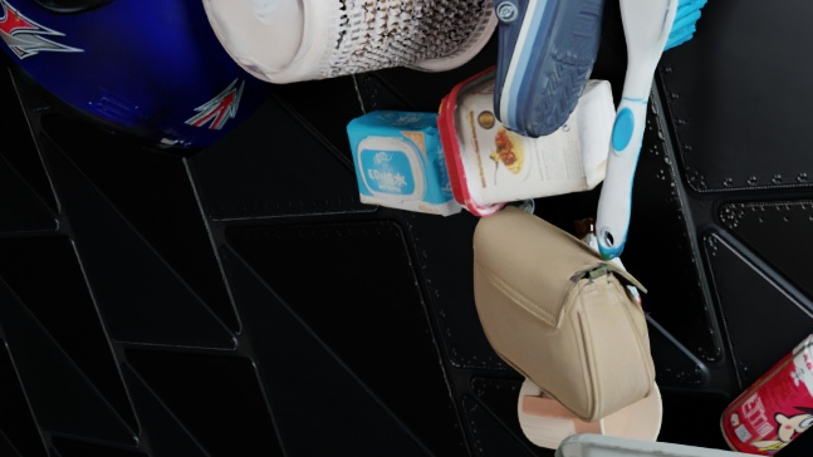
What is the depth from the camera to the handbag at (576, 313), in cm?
97.8
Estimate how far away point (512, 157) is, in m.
0.92
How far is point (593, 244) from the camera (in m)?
1.00
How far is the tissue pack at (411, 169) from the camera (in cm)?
110.4
